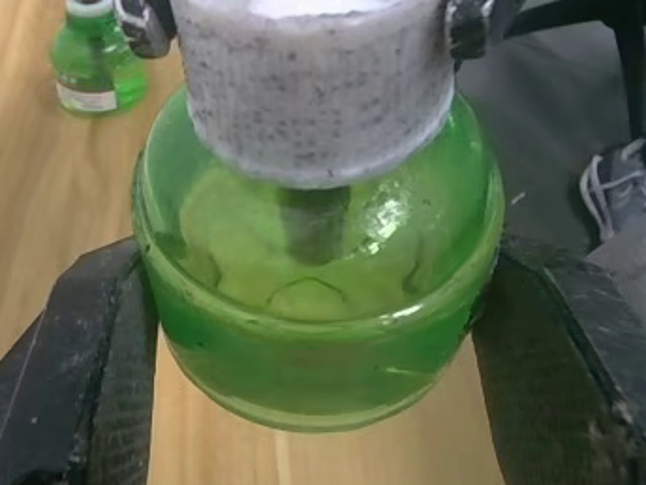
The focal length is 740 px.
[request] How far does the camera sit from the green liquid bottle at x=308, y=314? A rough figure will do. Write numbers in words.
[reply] seventy-four millimetres
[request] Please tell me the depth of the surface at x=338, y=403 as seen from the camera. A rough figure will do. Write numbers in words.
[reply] ninety-two millimetres
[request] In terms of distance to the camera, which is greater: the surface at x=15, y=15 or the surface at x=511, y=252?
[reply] the surface at x=15, y=15
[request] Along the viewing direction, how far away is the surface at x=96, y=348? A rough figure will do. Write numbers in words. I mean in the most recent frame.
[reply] sixty-eight millimetres
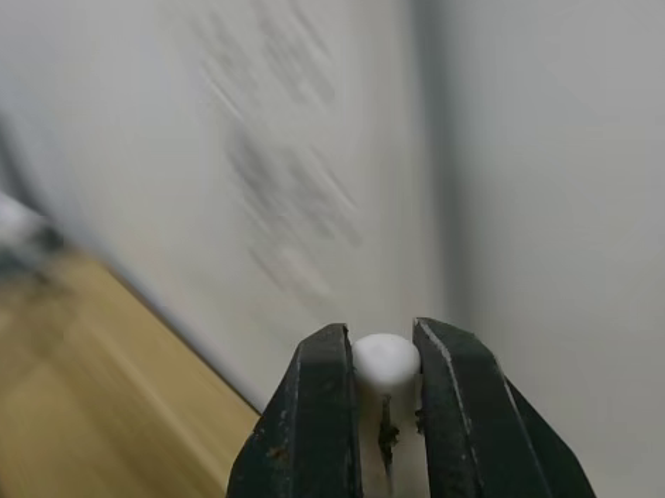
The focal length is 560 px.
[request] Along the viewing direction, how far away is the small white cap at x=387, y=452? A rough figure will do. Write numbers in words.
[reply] ninety-one millimetres
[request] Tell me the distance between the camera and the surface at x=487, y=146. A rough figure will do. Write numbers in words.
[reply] one hundred fifty-six millimetres
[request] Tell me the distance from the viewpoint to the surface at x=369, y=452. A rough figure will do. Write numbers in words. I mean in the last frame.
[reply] ninety-one millimetres
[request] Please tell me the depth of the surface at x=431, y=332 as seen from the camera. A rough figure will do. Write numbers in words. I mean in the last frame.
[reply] ninety-two millimetres
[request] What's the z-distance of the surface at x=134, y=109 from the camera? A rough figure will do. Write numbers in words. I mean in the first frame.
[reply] three hundred thirty-five millimetres
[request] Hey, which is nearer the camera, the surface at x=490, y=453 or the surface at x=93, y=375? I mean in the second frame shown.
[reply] the surface at x=490, y=453
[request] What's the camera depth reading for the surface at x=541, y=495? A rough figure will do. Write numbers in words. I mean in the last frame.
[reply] fifty-nine millimetres
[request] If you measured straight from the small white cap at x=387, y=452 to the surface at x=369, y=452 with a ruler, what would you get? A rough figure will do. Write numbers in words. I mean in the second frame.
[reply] three millimetres
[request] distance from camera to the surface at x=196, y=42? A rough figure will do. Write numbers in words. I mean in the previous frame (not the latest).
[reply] fifty-nine millimetres
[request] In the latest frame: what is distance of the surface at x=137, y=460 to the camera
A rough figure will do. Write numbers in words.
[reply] three hundred ninety-one millimetres
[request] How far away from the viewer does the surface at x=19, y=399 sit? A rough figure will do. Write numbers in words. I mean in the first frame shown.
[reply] sixty-four millimetres
